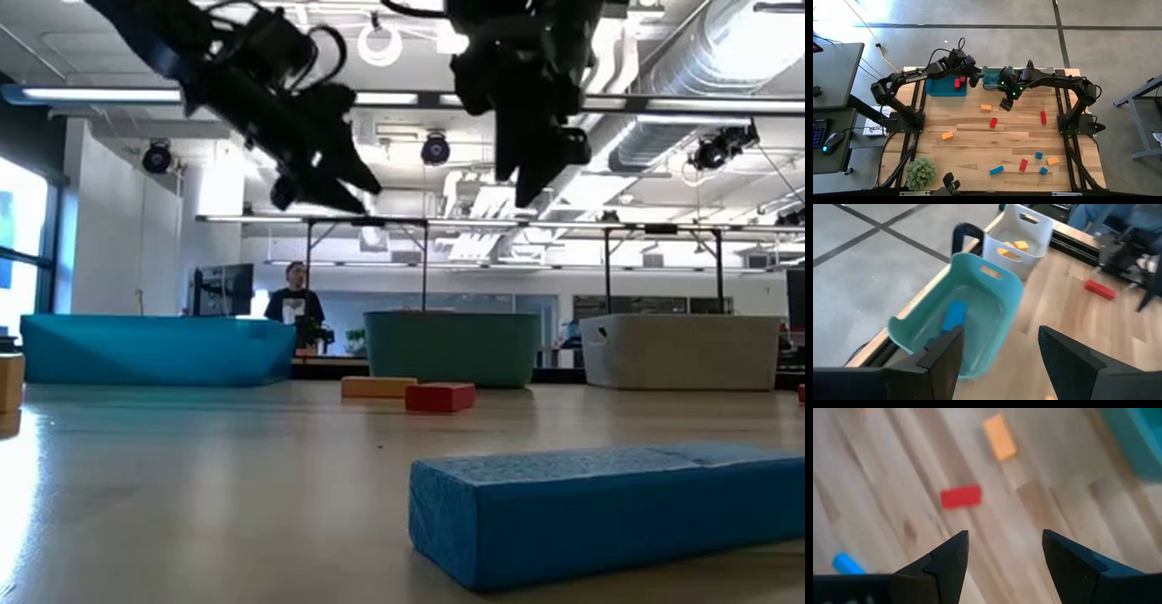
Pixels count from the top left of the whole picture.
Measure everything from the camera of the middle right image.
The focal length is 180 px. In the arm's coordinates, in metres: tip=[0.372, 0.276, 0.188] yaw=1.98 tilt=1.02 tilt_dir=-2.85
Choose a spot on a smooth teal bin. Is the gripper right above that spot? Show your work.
Smooth teal bin: pixel (977, 291)
Spot straight below the gripper: (973, 396)
Offset right in the picture ≈ -0.002 m
Offset up in the picture ≈ 0.198 m
Picture right, in the arm's axes = (cos(yaw), sin(yaw)) = (cos(1.98), sin(1.98)) = (-0.398, 0.917)
Picture up, in the arm's axes = (-sin(yaw), cos(yaw)) = (-0.917, -0.398)
Move = offset right × picture right + offset up × picture up = -0.002 × (-0.398, 0.917) + 0.198 × (-0.917, -0.398) = (-0.181, -0.081) m
New position = tip + move = (0.372, 0.276) + (-0.181, -0.081) = (0.191, 0.195) m
Length of the move = √((-0.181)² + (-0.081)²) = 0.198 m
Lined up (within 0.02 m)? 0.198 ≥ 0.02, so no
